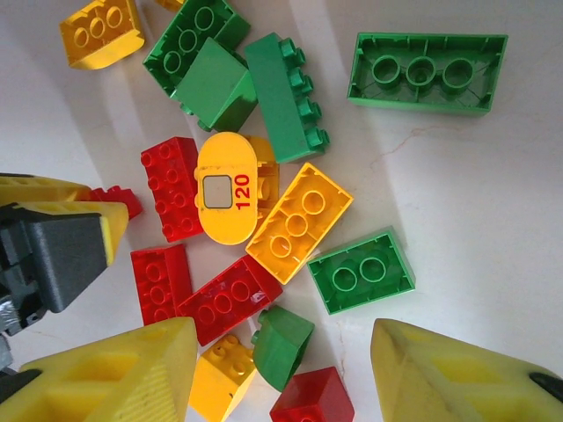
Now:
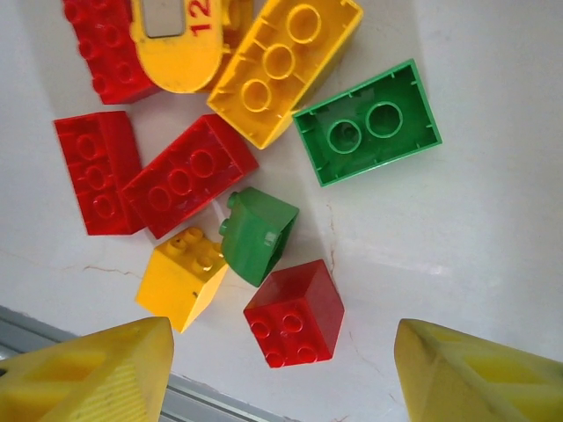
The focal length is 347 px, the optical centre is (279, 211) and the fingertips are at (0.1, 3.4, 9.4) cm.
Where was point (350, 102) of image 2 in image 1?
[347, 256]
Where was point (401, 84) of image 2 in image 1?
[382, 247]
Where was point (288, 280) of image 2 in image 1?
[306, 385]
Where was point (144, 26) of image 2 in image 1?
[204, 200]
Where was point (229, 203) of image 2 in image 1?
[259, 319]
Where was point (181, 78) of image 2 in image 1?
[228, 235]
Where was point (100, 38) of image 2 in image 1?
[171, 200]
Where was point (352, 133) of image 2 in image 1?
[350, 277]
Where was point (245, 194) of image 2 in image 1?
[272, 312]
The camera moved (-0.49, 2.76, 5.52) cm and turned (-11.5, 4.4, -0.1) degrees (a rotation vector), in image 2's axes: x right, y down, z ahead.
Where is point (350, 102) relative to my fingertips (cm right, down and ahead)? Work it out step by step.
Same point in image 1: (347, 256)
Lens distortion: small
Corrected for the turn = (347, 256) rotated by (11.5, -4.4, 0.1) degrees = (319, 186)
Parallax in y = 186 - 102 = 84 px
Pixels from centre = 186 - 211 = -25 px
Depth = (focal length × move down - pixels from centre × move ahead) / parallax = (347 × 2.76 - (-25) × 5.52) / 84 = (957.72 - (-138)) / 84 = 1095.72 / 84 = 13.0 cm
Right of the camera = (x - centre x) × depth / focal length = (350 - 279) × 13.0 / 347 = 2.7 cm
Down from the camera = (y - centre y) × depth / focal length = (102 - 211) × 13.0 / 347 = -4.1 cm
From the fingertips = (right, down, depth) - fingertips = (2.7, -4.1, 13.0) - (0.1, 3.4, 9.4) = (2.6, -7.5, 3.6) cm
Would the fingertips close on that exact spot? no
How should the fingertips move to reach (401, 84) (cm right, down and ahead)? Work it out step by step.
Same point in image 1: (382, 247)
Lens distortion: small
Corrected for the turn = (382, 247) rotated by (11.5, -4.4, 0.1) degrees = (353, 177)
Parallax in y = 177 - 84 = 93 px
Pixels from centre = 177 - 211 = -34 px
Depth = (focal length × move down - pixels from centre × move ahead) / parallax = (347 × 2.76 - (-34) × 5.52) / 93 = (957.72 - (-187.68)) / 93 = 1145.4 / 93 = 12.3 cm
Right of the camera = (x - centre x) × depth / focal length = (401 - 279) × 12.3 / 347 = 4.3 cm
Down from the camera = (y - centre y) × depth / focal length = (84 - 211) × 12.3 / 347 = -4.5 cm
From the fingertips = (right, down, depth) - fingertips = (4.3, -4.5, 12.3) - (0.1, 3.4, 9.4) = (4.2, -7.9, 2.9) cm
Would the fingertips close on that exact spot? no
